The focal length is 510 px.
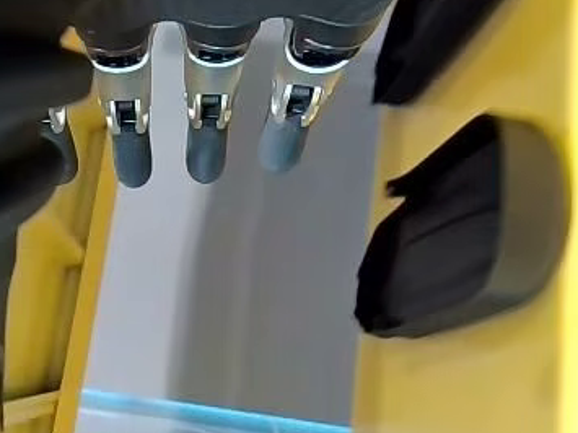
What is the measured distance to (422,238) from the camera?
49.1 centimetres

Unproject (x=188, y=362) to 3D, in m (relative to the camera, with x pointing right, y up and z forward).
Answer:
(-0.169, -0.249, 0.846)

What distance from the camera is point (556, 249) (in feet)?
1.13

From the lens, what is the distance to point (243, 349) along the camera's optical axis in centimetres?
85.9

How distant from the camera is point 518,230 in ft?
1.13

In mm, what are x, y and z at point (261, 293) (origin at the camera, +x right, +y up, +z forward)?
(-47, -133, 881)

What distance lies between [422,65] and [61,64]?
0.57 meters

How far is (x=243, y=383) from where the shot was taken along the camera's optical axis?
847 millimetres

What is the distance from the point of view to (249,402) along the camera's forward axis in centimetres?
84.1

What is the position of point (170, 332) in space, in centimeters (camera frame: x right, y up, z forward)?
(-20.2, -20.1, 85.4)

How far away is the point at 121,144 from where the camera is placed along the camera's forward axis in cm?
16.2

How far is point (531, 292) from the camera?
1.163 ft

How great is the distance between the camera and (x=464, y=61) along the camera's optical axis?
0.54 m

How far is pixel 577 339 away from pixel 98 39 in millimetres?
304
